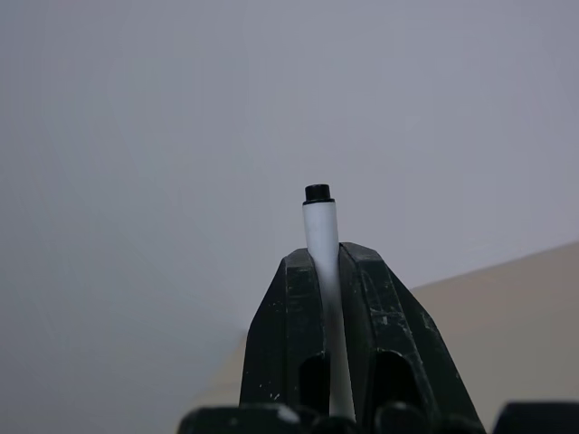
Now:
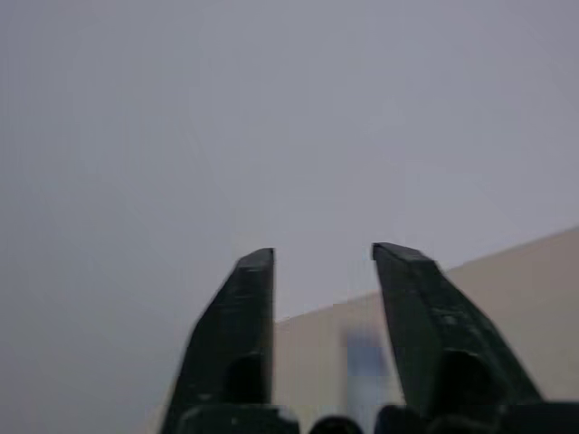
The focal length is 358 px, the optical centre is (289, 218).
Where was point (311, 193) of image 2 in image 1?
[337, 193]
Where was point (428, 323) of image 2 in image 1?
on the gripper
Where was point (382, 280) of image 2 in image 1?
on the gripper
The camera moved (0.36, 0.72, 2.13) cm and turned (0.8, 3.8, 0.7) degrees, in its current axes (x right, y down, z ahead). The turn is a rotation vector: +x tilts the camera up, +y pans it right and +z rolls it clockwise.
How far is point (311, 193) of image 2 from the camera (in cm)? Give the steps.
In image 1: (337, 193)
Lens distortion: small
Without the rotation = (337, 193) rotated by (-0.8, -3.8, -0.7) degrees = (313, 198)
Parallax in y = 198 - 193 = 5 px, too small to triangulate
Depth ≈ 66.8 cm
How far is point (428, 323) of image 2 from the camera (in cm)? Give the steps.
In image 1: it moves with the camera, so can't triangulate
Depth ≈ 6.9 cm
